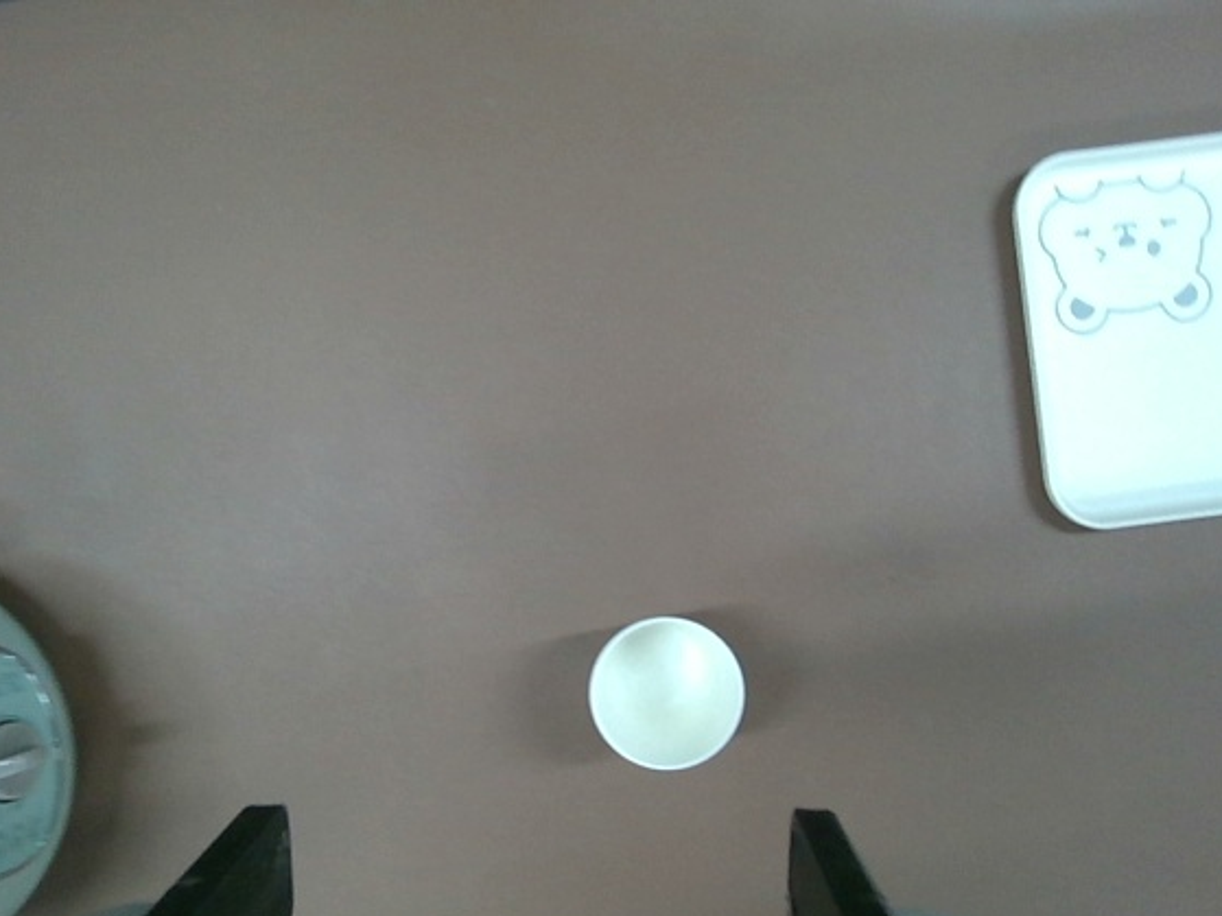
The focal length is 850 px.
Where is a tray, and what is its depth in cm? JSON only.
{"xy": [1150, 241], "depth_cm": 50.1}
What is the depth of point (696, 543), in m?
0.51
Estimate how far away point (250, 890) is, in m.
0.14
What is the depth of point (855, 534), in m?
0.51
